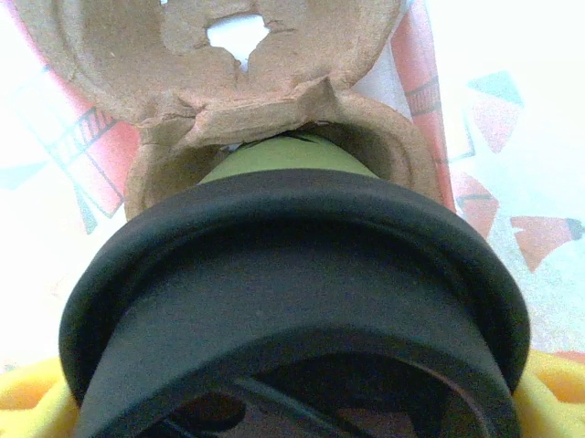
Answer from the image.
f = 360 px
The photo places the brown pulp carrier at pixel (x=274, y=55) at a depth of 144 millimeters.
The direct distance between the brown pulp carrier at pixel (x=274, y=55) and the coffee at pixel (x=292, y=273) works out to 115 millimeters.
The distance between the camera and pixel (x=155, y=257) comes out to 68 millimeters.
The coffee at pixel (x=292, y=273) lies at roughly 57 millimeters from the camera.
